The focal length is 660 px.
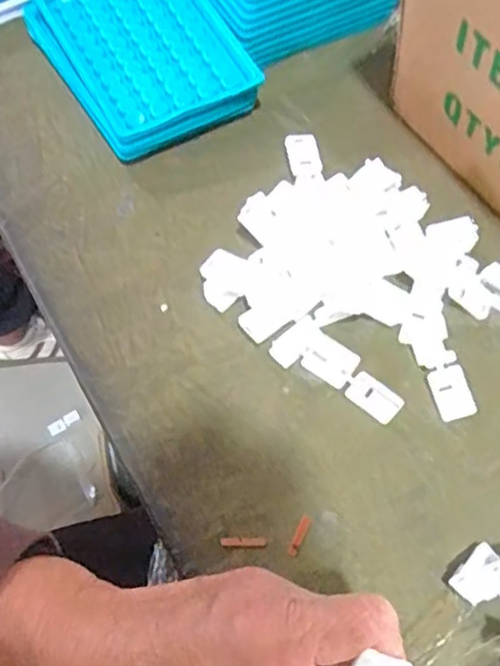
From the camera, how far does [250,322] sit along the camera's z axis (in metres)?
0.362

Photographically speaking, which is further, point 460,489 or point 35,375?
point 35,375

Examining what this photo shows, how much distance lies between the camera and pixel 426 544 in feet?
1.073

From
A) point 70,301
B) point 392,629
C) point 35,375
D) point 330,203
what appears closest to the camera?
point 392,629

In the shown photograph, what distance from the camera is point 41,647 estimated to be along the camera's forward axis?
0.714 ft

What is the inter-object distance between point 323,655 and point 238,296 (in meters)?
0.205

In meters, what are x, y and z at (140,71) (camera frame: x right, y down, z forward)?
(-0.069, -0.154, 0.426)

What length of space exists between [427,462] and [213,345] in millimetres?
126

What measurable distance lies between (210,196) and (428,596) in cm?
25.1

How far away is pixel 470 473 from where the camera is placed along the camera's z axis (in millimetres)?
348

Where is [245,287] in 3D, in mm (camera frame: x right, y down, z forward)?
(-4, -23, 371)

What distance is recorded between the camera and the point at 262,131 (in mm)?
443

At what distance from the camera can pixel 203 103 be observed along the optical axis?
1.351 feet

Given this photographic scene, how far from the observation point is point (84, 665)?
21.0cm

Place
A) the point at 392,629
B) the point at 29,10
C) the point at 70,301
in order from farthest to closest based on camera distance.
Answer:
the point at 29,10 → the point at 70,301 → the point at 392,629

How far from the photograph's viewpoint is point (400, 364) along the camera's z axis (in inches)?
14.70

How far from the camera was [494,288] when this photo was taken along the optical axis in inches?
15.70

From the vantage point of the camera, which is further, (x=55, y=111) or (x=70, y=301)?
(x=55, y=111)

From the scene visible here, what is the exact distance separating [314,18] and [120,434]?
0.972 feet

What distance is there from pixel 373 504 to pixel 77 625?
0.165 m

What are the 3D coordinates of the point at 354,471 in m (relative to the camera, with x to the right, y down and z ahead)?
(0.052, 0.071, 0.340)

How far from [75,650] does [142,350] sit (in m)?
0.177

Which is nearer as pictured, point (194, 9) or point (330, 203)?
point (330, 203)
